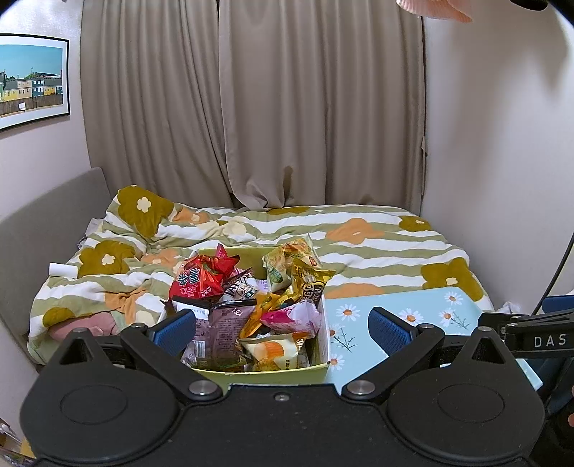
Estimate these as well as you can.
Q1. the depth at the yellow bag at (287, 263)? I need it in meters. A rough figure will do.
A1. 0.49

Q2. Identify whichever of the red bag at (201, 278) and the brown bag at (222, 323) lies farther from the camera.
A2. red bag

Q3. How far off is the green box at (276, 375) from whoever took this picture? I need it in meters. A rough figure will do.
A3. 0.31

Q4. Distance of the spot at (337, 315) from camera < 0.8 m? Reply YES or NO.
A4. YES

Q5. What's the distance to the spot at (271, 22) from the camera position? I need it in meters. A rough figure will do.
A5. 1.09

Q6. Which is nearer to the camera, would you say: the spot at (161, 45) or the spot at (158, 339)?
A6. spot at (158, 339)

Q7. Depth check: which is nearer the camera, the spot at (88, 310) or the spot at (125, 261)?
A7. spot at (88, 310)

